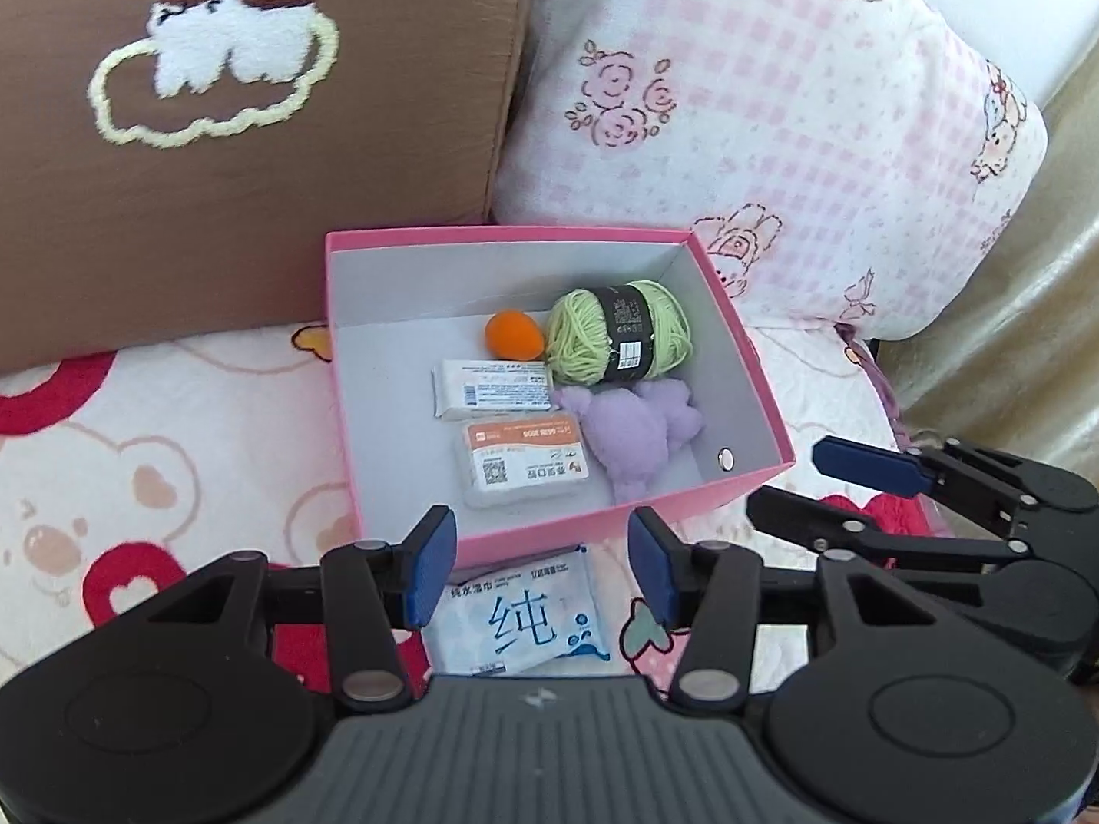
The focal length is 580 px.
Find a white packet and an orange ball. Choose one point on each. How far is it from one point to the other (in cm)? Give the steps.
White packet: pixel (521, 617), depth ≈ 36.8 cm
Orange ball: pixel (512, 335), depth ≈ 44.8 cm
Gap in the image plane ≈ 19.6 cm
Depth gap = 44.8 - 36.8 = 8.0 cm
Straight-line distance = sqrt(gap in the image plane^2 + depth gap^2) = sqrt(19.6^2 + 8.0^2) = 21.2 cm
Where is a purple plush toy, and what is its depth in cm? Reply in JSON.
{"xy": [631, 429], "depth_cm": 43.6}
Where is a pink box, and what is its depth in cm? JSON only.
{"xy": [414, 298], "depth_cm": 44.1}
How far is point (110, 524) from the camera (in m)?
0.31
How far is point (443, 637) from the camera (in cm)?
34.6
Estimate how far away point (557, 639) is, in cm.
35.8
